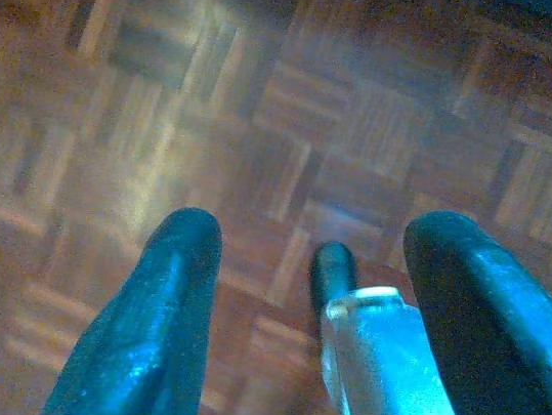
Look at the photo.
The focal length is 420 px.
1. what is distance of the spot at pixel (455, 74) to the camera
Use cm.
62.4 centimetres
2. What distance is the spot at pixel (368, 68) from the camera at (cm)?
62.9 centimetres
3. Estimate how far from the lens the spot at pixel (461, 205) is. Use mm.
635 millimetres
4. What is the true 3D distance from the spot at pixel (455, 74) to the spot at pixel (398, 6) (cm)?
13.5 centimetres
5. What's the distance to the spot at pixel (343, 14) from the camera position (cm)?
62.8 centimetres
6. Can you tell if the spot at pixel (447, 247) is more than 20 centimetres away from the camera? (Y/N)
N
